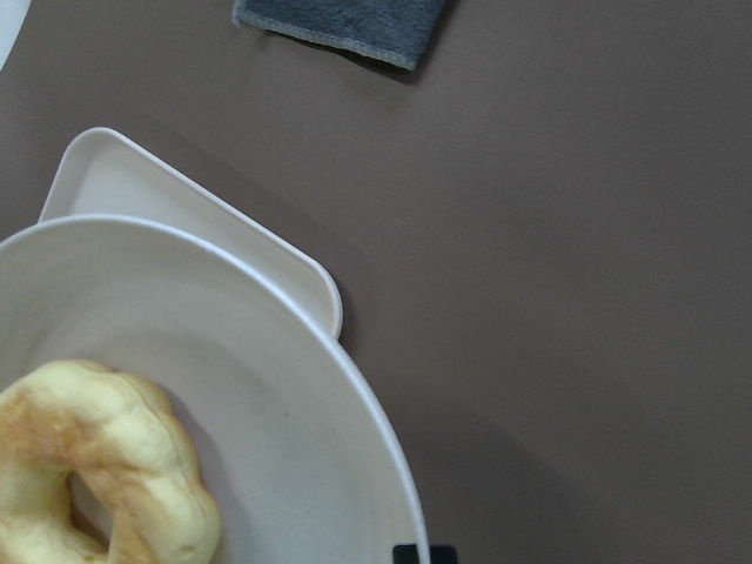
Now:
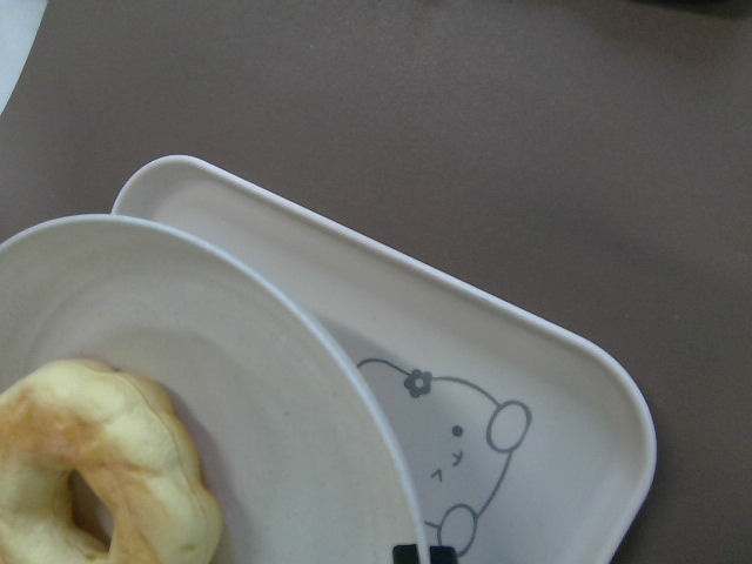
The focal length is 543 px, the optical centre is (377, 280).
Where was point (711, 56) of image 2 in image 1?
[395, 105]
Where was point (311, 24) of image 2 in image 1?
[196, 51]
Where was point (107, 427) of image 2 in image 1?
moved
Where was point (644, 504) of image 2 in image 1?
hidden
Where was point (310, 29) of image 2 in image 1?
[196, 55]
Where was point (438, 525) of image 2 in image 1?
hidden
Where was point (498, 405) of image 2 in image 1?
hidden
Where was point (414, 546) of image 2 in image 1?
on the gripper
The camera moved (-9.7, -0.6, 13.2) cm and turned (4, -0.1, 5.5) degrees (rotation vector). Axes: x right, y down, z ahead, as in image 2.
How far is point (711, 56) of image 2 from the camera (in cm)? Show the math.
Same point in image 1: (395, 105)
Lens distortion: small
Without the rotation = (395, 105) rotated by (-4, 0.1, -5.5) degrees = (381, 145)
Disparity in x = 381 - 711 = -330 px
Pixels from centre = 381 - 377 = 4 px
Depth = (focal length * move right - pixels from centre * move ahead) / disparity = (543 * (-9.7) - 4 * 13.2) / (-330) = (-5267.1 - 52.8) / (-330) = -5319.9 / (-330) = 16.1 cm
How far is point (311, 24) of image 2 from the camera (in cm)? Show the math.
Same point in image 1: (196, 51)
Lens distortion: small
Without the rotation = (196, 51) rotated by (-4, 0.1, -5.5) degrees = (183, 112)
Disparity in x = 183 - 311 = -128 px
Pixels from centre = 183 - 377 = -194 px
Depth = (focal length * move right - pixels from centre * move ahead) / disparity = (543 * (-9.7) - (-194) * 13.2) / (-128) = (-5267.1 - (-2560.8)) / (-128) = -2706.3 / (-128) = 21.1 cm
